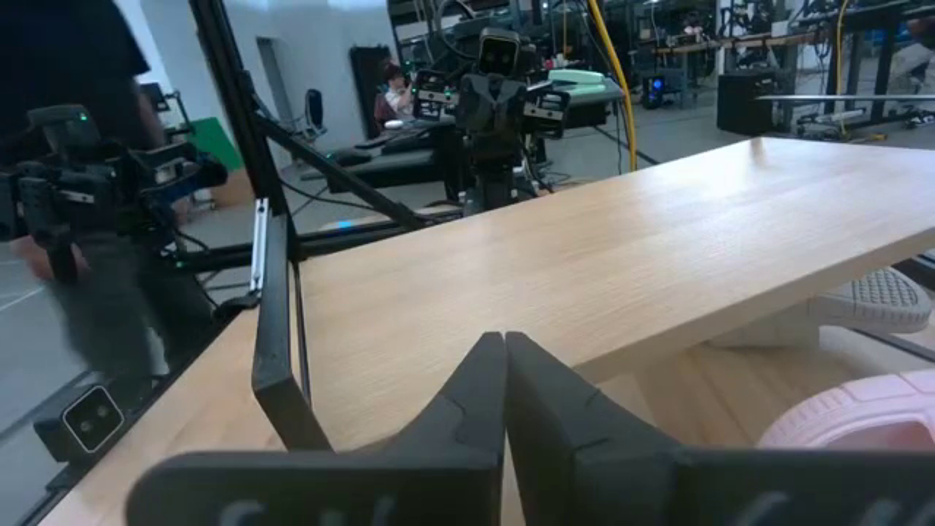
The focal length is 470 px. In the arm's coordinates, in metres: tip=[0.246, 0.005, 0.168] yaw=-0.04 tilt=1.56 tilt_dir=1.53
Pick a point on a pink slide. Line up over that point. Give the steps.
Pink slide: at (871, 414)
Spot straight below the gripper: (532, 472)
Gap right in the picture ≈ 0.134 m
Gap up in the picture ≈ 0.053 m
Picture right, in the arm's axes = (cos(yaw), sin(yaw)) = (cos(-0.04), sin(-0.04)) = (0.999, -0.040)
Picture up, in the arm's axes = (-sin(yaw), cos(yaw)) = (0.040, 0.999)
Move = gap right × picture right + gap up × picture up = 0.134 × (0.999, -0.040) + 0.053 × (0.040, 0.999) = (0.136, 0.048) m
New position = tip + move = (0.246, 0.005) + (0.136, 0.048) = (0.382, 0.053) m
Distance to move = √(0.136² + 0.048²) = 0.144 m
Lined up before moving (within 0.02 m)? 0.144 ≥ 0.02, so no
